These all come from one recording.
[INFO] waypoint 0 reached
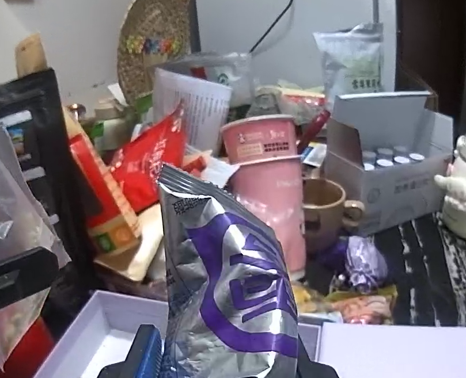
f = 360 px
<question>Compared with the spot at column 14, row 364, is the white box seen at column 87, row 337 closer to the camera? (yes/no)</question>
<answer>No.</answer>
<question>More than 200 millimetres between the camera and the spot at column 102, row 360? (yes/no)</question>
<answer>Yes.</answer>
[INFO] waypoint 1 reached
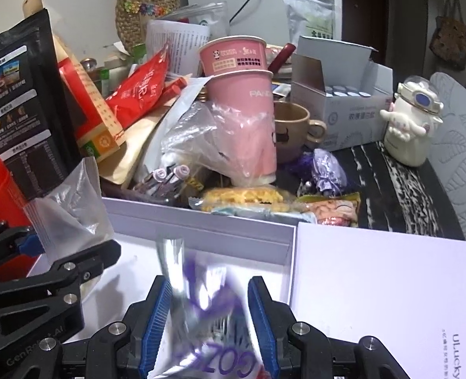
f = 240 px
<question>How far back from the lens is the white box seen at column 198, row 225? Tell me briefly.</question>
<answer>Depth: 216 millimetres.</answer>
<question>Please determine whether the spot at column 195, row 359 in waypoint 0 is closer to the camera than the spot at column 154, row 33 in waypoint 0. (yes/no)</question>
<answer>Yes.</answer>
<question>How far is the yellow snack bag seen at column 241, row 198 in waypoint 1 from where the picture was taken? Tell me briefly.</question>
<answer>Close to 224 millimetres.</answer>
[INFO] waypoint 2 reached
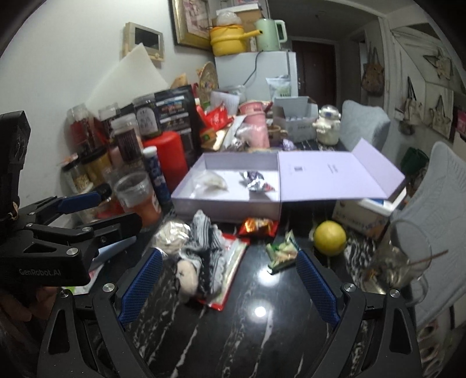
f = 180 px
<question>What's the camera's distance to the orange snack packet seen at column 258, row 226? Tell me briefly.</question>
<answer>The orange snack packet seen at column 258, row 226 sits about 307 millimetres away.</answer>
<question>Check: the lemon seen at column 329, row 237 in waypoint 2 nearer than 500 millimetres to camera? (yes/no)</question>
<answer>Yes.</answer>
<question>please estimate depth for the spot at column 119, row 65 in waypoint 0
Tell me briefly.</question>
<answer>The camera is 495 millimetres from the spot at column 119, row 65 in waypoint 0.</answer>
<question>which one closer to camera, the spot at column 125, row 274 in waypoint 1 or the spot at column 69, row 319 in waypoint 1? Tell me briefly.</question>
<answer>The spot at column 69, row 319 in waypoint 1 is in front.</answer>
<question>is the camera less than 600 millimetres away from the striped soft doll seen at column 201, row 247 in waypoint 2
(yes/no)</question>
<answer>Yes.</answer>
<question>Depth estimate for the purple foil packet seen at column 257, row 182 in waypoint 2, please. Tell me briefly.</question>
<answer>It's 386 millimetres away.</answer>
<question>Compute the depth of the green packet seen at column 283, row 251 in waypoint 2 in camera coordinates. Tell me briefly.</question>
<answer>271 millimetres or so.</answer>
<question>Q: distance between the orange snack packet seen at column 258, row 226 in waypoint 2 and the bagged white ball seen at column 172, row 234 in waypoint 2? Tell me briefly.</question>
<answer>They're about 164 millimetres apart.</answer>
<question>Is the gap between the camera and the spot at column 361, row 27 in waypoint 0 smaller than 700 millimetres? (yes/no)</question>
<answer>Yes.</answer>
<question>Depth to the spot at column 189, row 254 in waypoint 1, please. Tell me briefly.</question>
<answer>234 millimetres from the camera.</answer>
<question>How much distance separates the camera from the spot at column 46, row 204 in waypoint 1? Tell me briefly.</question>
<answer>Approximately 112 millimetres.</answer>
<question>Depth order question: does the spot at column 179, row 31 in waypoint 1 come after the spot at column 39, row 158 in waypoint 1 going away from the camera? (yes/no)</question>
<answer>Yes.</answer>
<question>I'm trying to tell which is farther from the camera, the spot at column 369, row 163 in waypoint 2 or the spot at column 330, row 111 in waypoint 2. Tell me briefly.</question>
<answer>the spot at column 330, row 111 in waypoint 2</answer>
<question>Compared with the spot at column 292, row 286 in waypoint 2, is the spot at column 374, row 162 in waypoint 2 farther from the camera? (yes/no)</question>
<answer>Yes.</answer>
